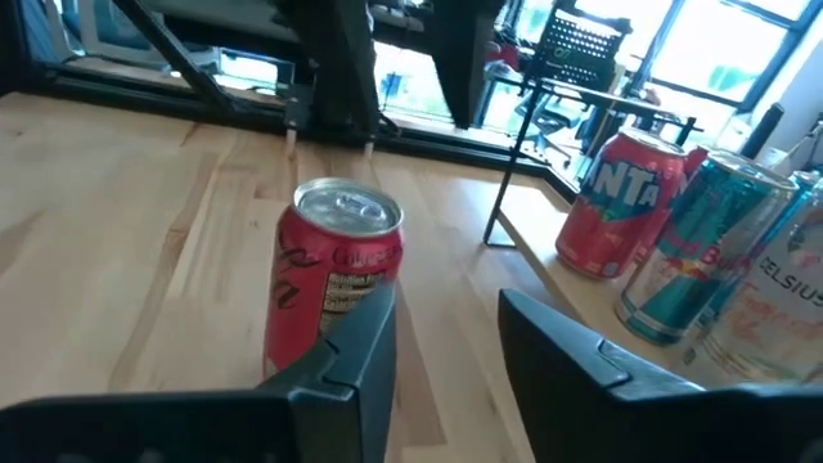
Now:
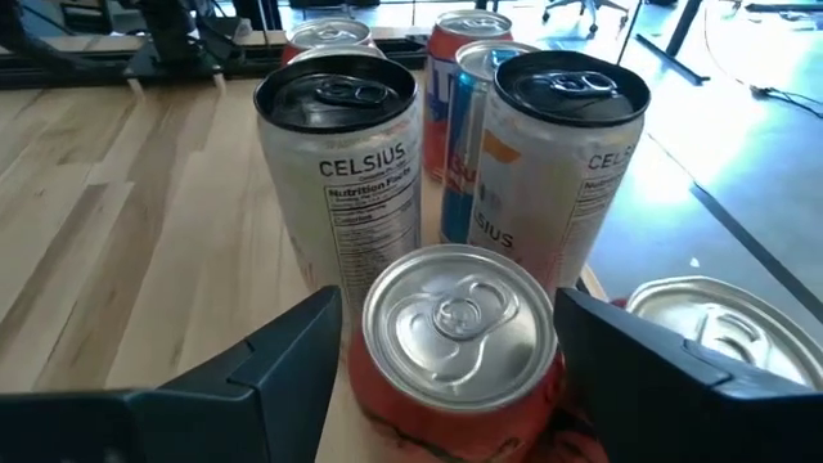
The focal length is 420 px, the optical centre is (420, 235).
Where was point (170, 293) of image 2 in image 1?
[447, 344]
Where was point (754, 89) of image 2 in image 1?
hidden
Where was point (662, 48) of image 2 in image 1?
hidden
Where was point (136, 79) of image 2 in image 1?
[295, 131]
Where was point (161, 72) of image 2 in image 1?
[316, 130]
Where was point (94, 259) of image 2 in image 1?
hidden
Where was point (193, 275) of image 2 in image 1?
[458, 329]
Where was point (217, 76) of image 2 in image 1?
[369, 144]
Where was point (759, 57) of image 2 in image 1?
hidden
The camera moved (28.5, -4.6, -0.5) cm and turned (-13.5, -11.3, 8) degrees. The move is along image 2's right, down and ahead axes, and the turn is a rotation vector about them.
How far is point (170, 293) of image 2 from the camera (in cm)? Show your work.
Same point in image 1: (447, 344)
Lens distortion: small
Without the rotation = (447, 344) rotated by (13.5, 11.3, -8) degrees = (539, 234)
Disparity in x = 539 - 170 = 369 px
Pixels from centre = 539 - 420 = 119 px
Depth = (focal length × move right - pixels from centre × move ahead) / disparity = (420 × 28.5 - 119 × (-0.5)) / 369 = (11970 - (-59.5)) / 369 = 12029.5 / 369 = 32.6 cm
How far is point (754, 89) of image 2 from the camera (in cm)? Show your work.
Same point in image 1: hidden, so can't triangulate
Depth by eye ≈ 247.3 cm
